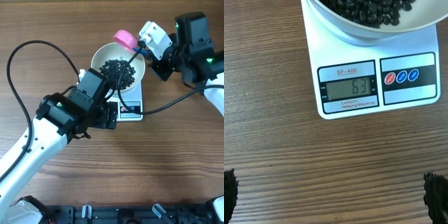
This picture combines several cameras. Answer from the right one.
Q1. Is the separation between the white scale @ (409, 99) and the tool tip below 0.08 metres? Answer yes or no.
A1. No.

